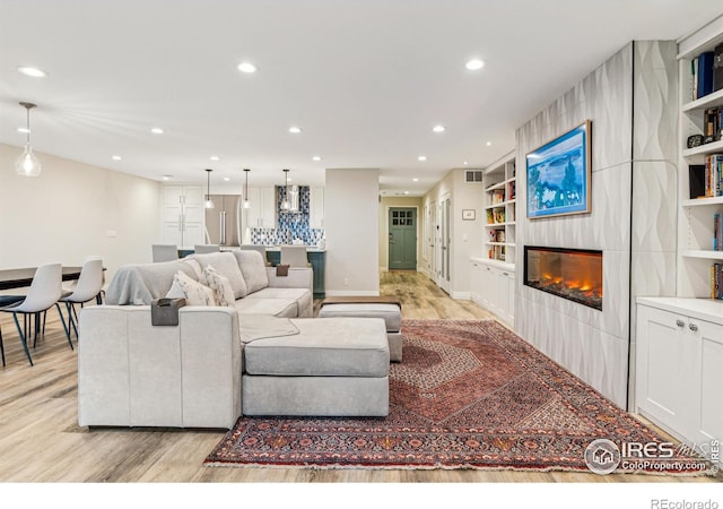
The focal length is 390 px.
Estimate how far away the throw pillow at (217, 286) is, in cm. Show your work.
Opposite edges: (209, 265), (229, 306)
Real size ≈ 40.4 cm
Apparent size = √((229 - 209)² + (306 - 265)²) = 46 px
Distance from the camera = focal length · real size / apparent size = 390 · 40.4 / 46 = 342.5 cm
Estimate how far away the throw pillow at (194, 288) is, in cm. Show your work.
Opposite edges: (170, 285), (215, 302)
Real size ≈ 34.5 cm
Apparent size = √((215 - 170)² + (302 - 285)²) = 48 px
Distance from the camera = focal length · real size / apparent size = 390 · 34.5 / 48 = 280.3 cm
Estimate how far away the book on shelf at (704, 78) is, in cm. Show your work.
Opposite edges: (703, 52), (703, 97)
Real size ≈ 27.8 cm
Apparent size = 97 - 52 = 45 px
Distance from the camera = focal length · real size / apparent size = 390 · 27.8 / 45 = 240.9 cm
